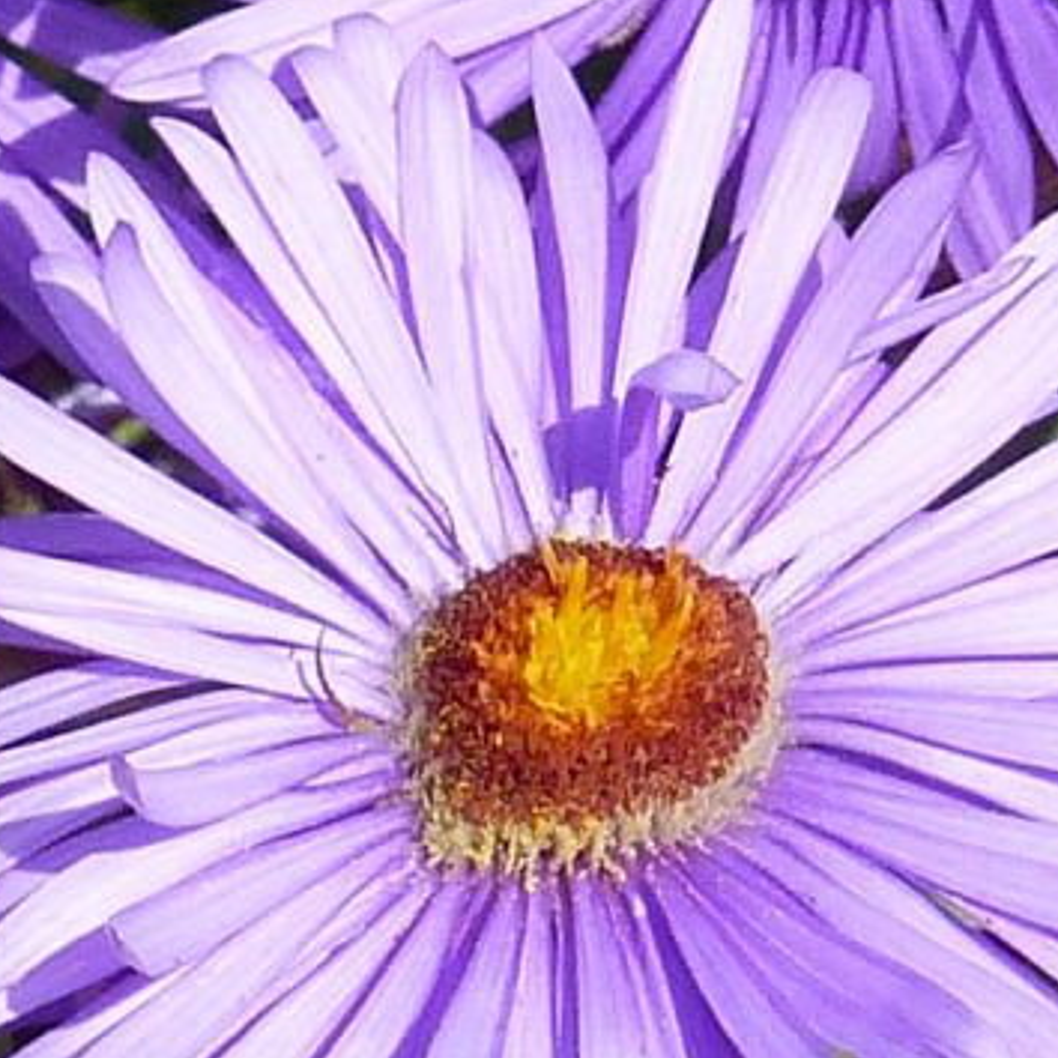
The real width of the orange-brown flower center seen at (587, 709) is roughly 1.0cm.
